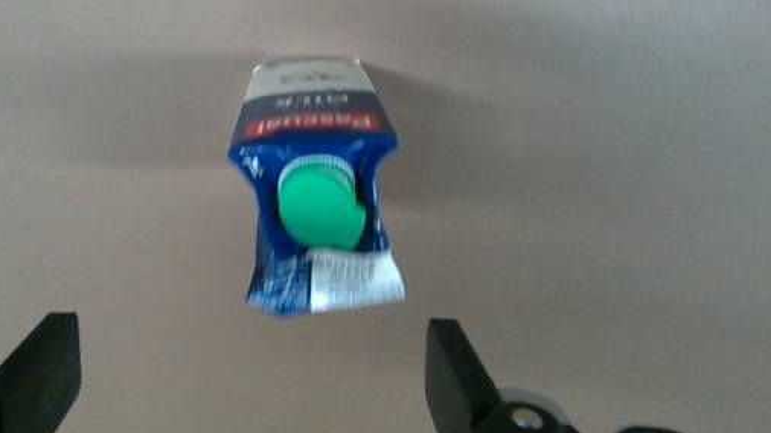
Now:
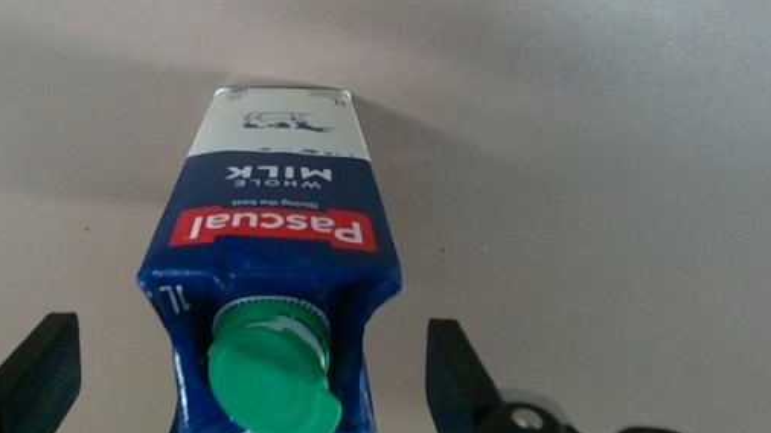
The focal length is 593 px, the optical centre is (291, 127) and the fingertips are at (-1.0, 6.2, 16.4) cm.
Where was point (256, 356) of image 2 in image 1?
[307, 188]
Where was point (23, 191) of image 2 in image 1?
[106, 165]
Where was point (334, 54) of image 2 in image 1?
[345, 32]
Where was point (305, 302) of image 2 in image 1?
[337, 157]
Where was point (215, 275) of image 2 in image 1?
[278, 147]
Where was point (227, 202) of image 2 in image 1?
[279, 115]
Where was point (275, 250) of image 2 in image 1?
[313, 134]
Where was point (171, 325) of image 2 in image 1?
[252, 185]
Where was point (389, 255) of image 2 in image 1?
[389, 132]
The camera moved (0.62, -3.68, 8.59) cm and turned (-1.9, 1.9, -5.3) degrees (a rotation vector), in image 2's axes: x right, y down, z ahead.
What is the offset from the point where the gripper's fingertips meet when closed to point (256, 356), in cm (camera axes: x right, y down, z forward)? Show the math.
Same point in image 1: (307, 188)
Lens distortion: small
Corrected for the turn = (307, 188) rotated by (1.9, -1.9, 5.3) degrees = (283, 169)
Shift in y = 169 − 356 = -187 px
Pixels from centre = 169 − 127 = 42 px
Depth = (focal length × move down − pixels from centre × move ahead) / shift = (593 × (-3.68) − 42 × 8.59) / (-187) = (-2182.24 − 360.78) / (-187) = -2543.02 / (-187) = 13.6 cm
Right of the camera = (x − centre x) × depth / focal length = (256 − 291) × 13.6 / 593 = -0.8 cm
Down from the camera = (y − centre y) × depth / focal length = (356 − 127) × 13.6 / 593 = 5.3 cm
From the fingertips = (right, down, depth) − fingertips = (-0.8, 5.3, 13.6) − (-1.0, 6.2, 16.4) = (0.2, -0.9, -2.8) cm
Between the fingers? maybe
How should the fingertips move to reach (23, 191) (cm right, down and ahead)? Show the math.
Same point in image 1: (106, 165)
Lens distortion: small
Corrected for the turn = (106, 165) rotated by (1.9, -1.9, 5.3) degrees = (83, 127)
Shift in y = 127 − 191 = -64 px
Pixels from centre = 127 − 127 = 0 px
Depth = (focal length × move down − pixels from centre × move ahead) / shift = (593 × (-3.68) − 0 × 8.59) / (-64) = (-2182.24 − 0) / (-64) = -2182.24 / (-64) = 34.1 cm
Right of the camera = (x − centre x) × depth / focal length = (23 − 291) × 34.1 / 593 = -15.4 cm
Down from the camera = (y − centre y) × depth / focal length = (191 − 127) × 34.1 / 593 = 3.7 cm
From the fingertips = (right, down, depth) − fingertips = (-15.4, 3.7, 34.1) − (-1.0, 6.2, 16.4) = (-14.4, -2.5, 17.7) cm
Between the fingers? no
